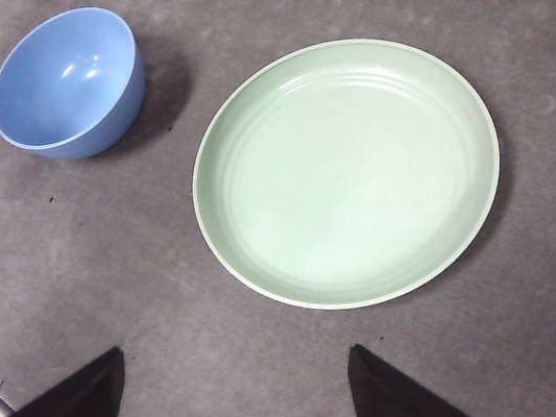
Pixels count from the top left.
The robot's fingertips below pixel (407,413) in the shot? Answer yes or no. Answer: no
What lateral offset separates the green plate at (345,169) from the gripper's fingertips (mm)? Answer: right by 80 mm
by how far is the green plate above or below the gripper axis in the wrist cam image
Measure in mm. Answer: up by 3 mm
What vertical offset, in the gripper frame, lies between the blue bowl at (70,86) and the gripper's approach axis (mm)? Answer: up by 54 mm
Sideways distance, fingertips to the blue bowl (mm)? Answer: left by 152 mm
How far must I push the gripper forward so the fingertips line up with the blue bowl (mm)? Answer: ~359 mm
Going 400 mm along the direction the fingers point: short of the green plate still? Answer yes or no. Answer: no
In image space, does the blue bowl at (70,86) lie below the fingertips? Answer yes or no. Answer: no
